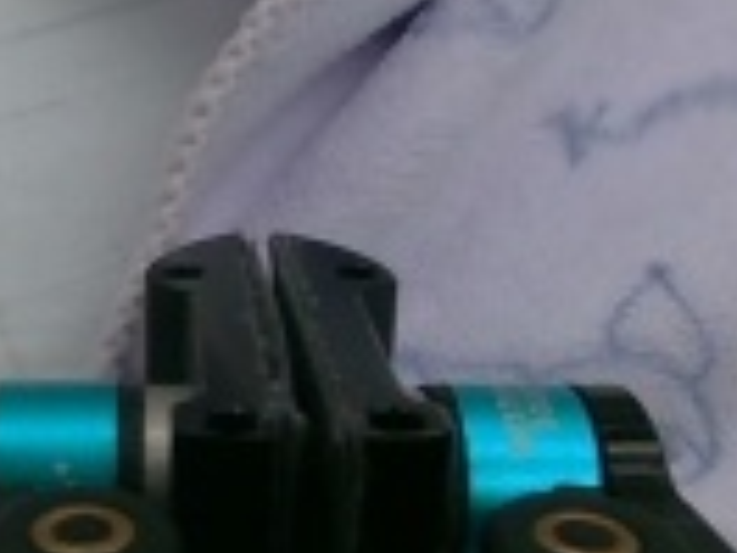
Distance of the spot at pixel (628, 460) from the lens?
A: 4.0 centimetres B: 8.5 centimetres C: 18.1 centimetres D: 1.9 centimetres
B

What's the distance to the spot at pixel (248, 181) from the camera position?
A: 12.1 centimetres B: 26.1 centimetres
A

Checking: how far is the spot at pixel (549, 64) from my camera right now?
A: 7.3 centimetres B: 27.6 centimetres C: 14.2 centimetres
C

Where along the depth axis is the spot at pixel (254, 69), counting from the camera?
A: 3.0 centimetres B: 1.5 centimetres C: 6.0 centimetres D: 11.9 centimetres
D

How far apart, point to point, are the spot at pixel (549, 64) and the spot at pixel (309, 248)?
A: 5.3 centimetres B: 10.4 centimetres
A

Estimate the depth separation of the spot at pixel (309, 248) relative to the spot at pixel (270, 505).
2.4 centimetres

